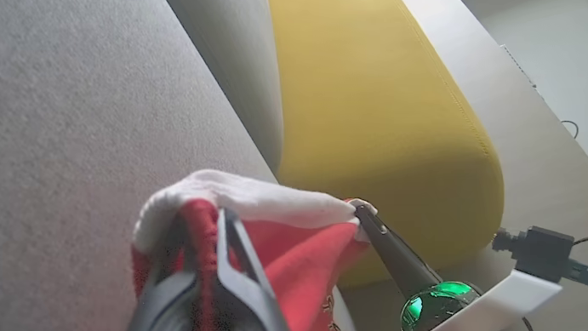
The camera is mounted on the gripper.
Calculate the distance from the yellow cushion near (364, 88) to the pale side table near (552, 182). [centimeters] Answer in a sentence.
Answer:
They're about 44.9 cm apart.
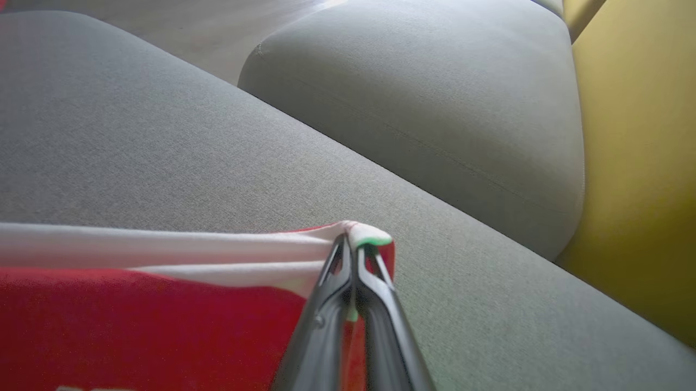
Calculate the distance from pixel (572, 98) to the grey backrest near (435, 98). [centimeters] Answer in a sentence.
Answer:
They're about 33.9 cm apart.
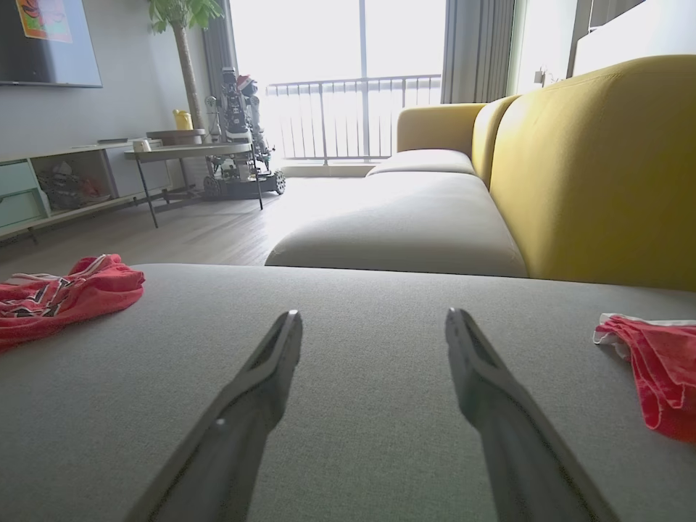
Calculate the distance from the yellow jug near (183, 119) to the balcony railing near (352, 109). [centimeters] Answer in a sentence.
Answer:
They're about 161.1 cm apart.
